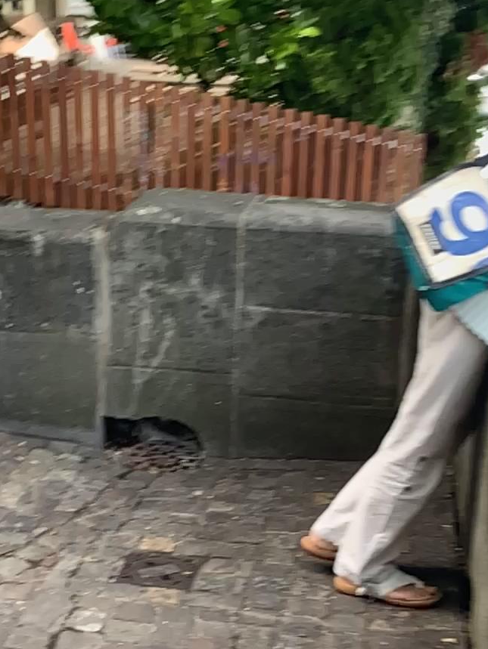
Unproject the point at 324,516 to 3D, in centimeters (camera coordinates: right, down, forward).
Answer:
(22, 52, 323)

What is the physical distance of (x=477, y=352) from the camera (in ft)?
8.85

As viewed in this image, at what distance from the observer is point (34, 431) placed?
13.7 feet

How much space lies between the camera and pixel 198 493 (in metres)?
3.74

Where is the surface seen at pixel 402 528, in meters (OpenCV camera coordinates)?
(0.41, 0.53, 3.10)

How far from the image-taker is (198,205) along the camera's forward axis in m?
4.02

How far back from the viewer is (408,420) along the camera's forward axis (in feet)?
9.53

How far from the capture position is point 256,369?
4035 millimetres

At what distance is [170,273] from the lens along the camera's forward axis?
3998mm

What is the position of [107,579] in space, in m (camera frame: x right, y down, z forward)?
(-0.36, 0.67, 3.13)

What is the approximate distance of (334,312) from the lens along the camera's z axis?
3.95m

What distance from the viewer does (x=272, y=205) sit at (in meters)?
4.00
